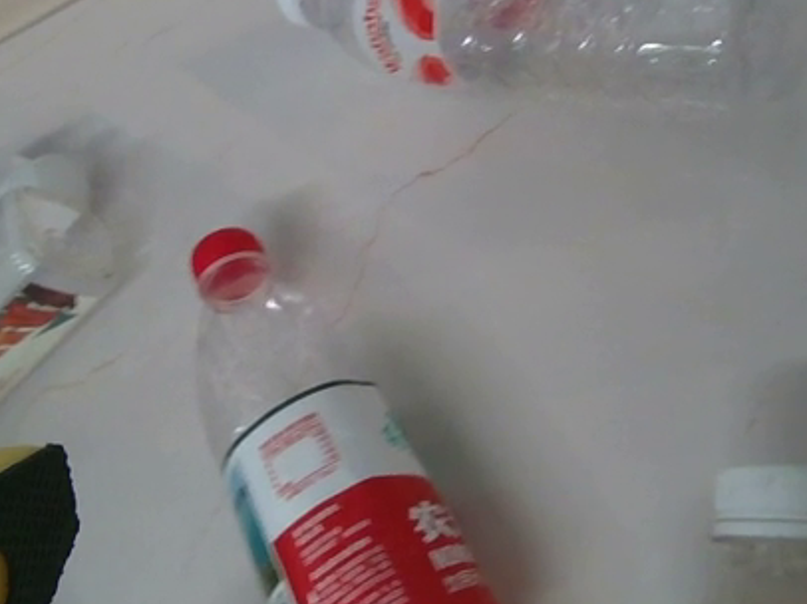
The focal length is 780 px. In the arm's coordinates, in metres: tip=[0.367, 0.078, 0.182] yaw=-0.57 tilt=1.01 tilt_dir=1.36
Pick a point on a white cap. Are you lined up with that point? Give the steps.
White cap: at (760, 501)
Going straight down, the gripper lands at: (707, 538)
Gap right in the image ≈ 0.015 m
Gap up in the image ≈ 0.007 m
Image right, in the arm's axes = (cos(yaw), sin(yaw)) = (cos(-0.57), sin(-0.57)) = (0.842, -0.540)
Image up, in the arm's axes = (-sin(yaw), cos(yaw)) = (0.540, 0.842)
Move = gap right · image right + gap up · image up = 0.015 · (0.842, -0.540) + 0.007 · (0.540, 0.842) = (0.016, -0.002) m
New position = tip + move = (0.367, 0.078) + (0.016, -0.002) = (0.383, 0.076) m
Length of the move = √(0.016² + (-0.002)²) = 0.016 m
Lined up (within 0.02 m)? 0.016 < 0.02, so yes
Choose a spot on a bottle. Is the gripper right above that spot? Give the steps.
Bottle: at (376, 591)
Going straight down, the gripper lands at: (707, 538)
Gap right in the image ≈ -0.089 m
Gap up in the image ≈ -0.013 m
Image right, in the arm's axes = (cos(yaw), sin(yaw)) = (cos(-0.57), sin(-0.57)) = (0.842, -0.540)
Image up, in the arm's axes = (-sin(yaw), cos(yaw)) = (0.540, 0.842)
Move = gap right · image right + gap up · image up = -0.089 · (0.842, -0.540) + (-0.013) · (0.540, 0.842) = (-0.082, 0.037) m
New position = tip + move = (0.367, 0.078) + (-0.082, 0.037) = (0.285, 0.115) m
Length of the move = √((-0.082)² + 0.037²) = 0.090 m
Lined up (within 0.02 m)? 0.090 ≥ 0.02, so no
